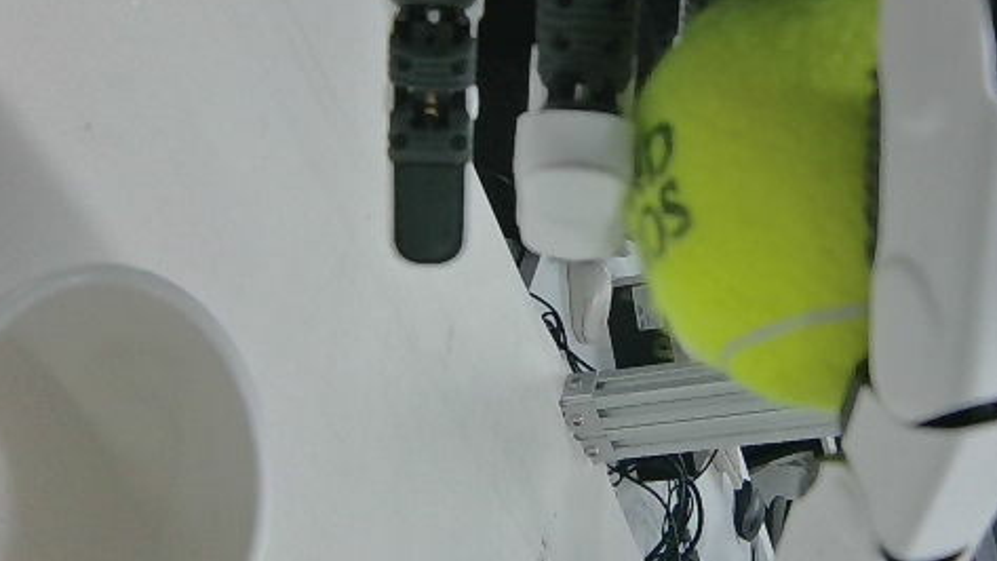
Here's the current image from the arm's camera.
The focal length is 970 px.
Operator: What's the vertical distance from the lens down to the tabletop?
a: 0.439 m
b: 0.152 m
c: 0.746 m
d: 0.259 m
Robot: d
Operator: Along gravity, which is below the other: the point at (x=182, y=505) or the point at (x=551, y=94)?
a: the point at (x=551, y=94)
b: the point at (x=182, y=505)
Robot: b
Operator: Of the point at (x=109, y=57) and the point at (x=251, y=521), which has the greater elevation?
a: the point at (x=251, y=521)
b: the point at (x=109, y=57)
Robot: a
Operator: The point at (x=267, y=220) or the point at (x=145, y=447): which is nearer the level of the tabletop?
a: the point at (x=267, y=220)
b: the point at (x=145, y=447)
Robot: a
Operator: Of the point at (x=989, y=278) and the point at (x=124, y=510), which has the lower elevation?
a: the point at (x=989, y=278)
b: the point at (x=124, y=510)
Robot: b
